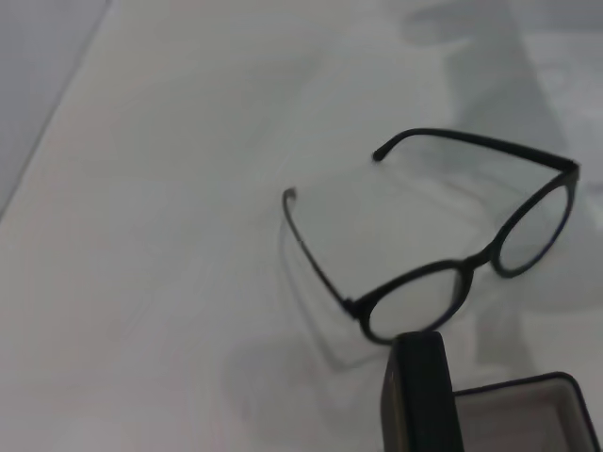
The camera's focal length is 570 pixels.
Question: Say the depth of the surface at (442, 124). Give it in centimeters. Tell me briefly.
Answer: About 40.9 cm.

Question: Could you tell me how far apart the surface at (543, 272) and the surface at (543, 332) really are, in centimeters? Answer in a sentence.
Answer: They're about 3.7 cm apart.

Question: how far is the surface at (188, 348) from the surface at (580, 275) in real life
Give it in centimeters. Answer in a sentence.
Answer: The distance is about 22.0 cm.

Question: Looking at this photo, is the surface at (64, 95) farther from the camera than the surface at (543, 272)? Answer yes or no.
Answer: yes

